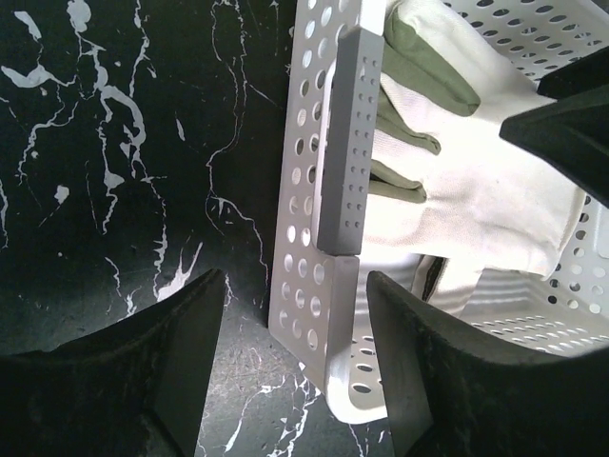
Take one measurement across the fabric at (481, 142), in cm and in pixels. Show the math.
Physical size ≈ 16.7 cm
Edge pixels: (464, 306), (492, 48)
Apparent size = √((492 − 464)² + (306 − 48)²) = 260 px
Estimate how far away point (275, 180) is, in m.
0.209
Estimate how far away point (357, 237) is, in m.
0.137
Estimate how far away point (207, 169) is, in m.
0.189
